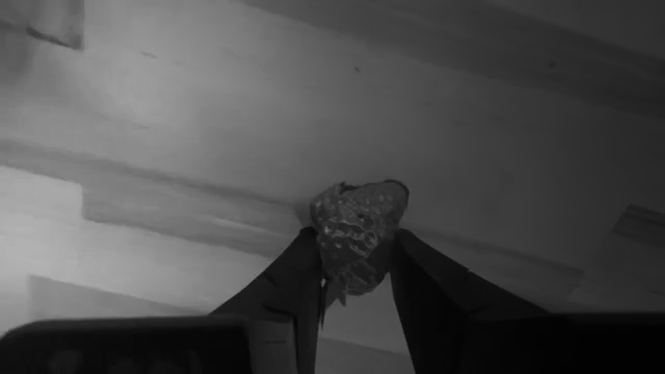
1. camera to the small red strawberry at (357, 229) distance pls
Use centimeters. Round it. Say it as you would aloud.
ten centimetres
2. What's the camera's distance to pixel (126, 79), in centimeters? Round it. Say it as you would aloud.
ten centimetres
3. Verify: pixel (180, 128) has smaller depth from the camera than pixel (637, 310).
yes
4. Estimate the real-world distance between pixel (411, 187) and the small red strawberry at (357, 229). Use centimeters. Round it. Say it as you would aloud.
three centimetres
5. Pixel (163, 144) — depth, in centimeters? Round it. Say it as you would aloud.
eleven centimetres
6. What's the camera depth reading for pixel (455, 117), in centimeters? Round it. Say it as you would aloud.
eleven centimetres
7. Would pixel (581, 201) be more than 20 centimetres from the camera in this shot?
no
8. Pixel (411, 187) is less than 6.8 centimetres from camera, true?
no
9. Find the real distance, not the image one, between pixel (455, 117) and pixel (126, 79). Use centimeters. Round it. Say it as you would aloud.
ten centimetres
